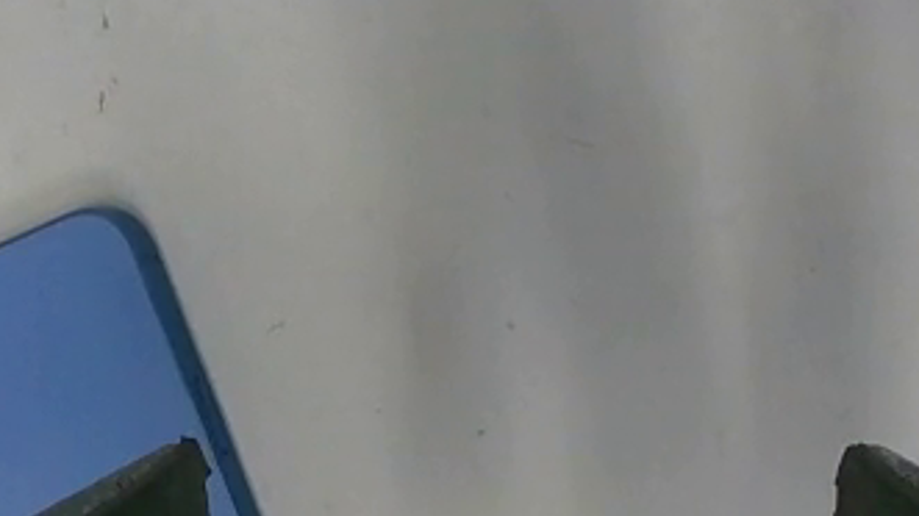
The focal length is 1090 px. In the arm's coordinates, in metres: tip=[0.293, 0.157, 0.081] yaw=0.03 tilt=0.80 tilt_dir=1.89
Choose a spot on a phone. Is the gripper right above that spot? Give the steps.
Phone: pixel (51, 364)
Where the gripper would land: (622, 394)
Offset right in the picture ≈ -0.127 m
Offset up in the picture ≈ 0.003 m
Picture right, in the arm's axes = (cos(yaw), sin(yaw)) = (cos(0.03), sin(0.03)) = (1.000, 0.030)
Picture up, in the arm's axes = (-sin(yaw), cos(yaw)) = (-0.030, 1.000)
Move = offset right × picture right + offset up × picture up = -0.127 × (1.000, 0.030) + 0.003 × (-0.030, 1.000) = (-0.127, -0.001) m
Goal = tip + move = (0.293, 0.157) + (-0.127, -0.001) = (0.166, 0.156) m
Distance to move = √((-0.127)² + (-0.001)²) = 0.127 m
Lined up (within 0.02 m)? 0.127 ≥ 0.02, so no
